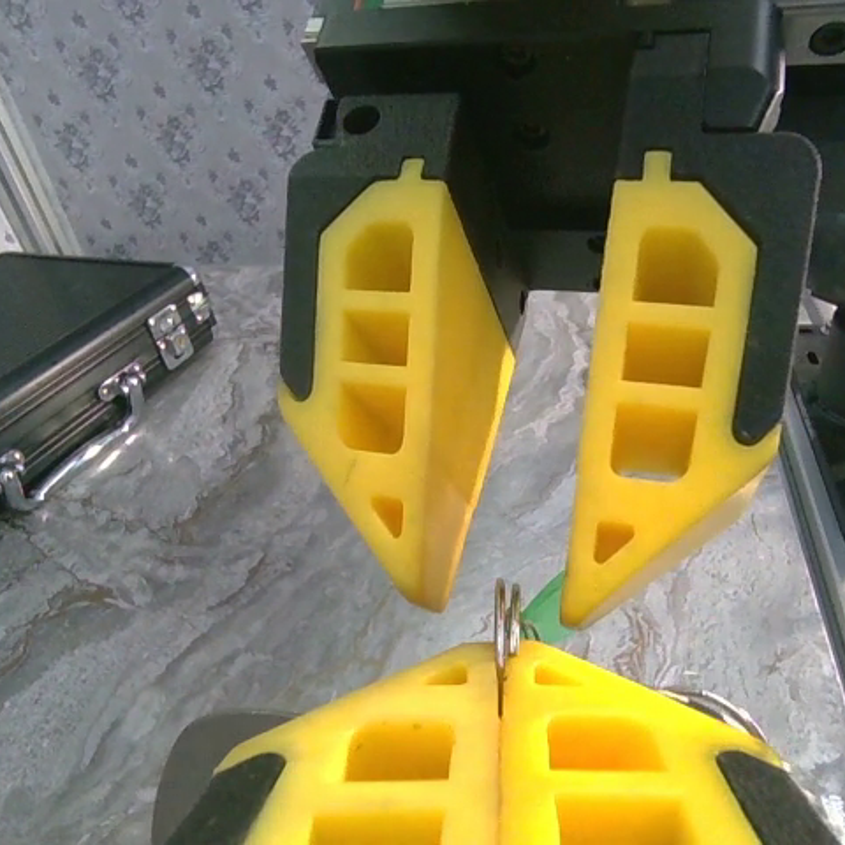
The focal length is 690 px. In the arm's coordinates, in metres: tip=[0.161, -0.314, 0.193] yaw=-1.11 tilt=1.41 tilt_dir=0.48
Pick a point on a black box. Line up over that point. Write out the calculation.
Black box: pixel (20, 361)
Going straight down, the gripper lands: below the image
Offset right in the image ≈ -0.288 m
Offset up in the image ≈ 0.293 m
Image right, in the arm's axes = (cos(yaw), sin(yaw)) = (cos(-1.11), sin(-1.11)) = (0.445, -0.896)
Image up, in the arm's axes = (-sin(yaw), cos(yaw)) = (0.896, 0.445)
Move = offset right · image right + offset up · image up = -0.288 · (0.445, -0.896) + 0.293 · (0.896, 0.445) = (0.134, 0.388) m
New position = tip + move = (0.161, -0.314) + (0.134, 0.388) = (0.295, 0.074) m
Length of the move = √(0.134² + 0.388²) = 0.410 m
Lined up to begin with (within 0.02 m)? 0.410 ≥ 0.02, so no
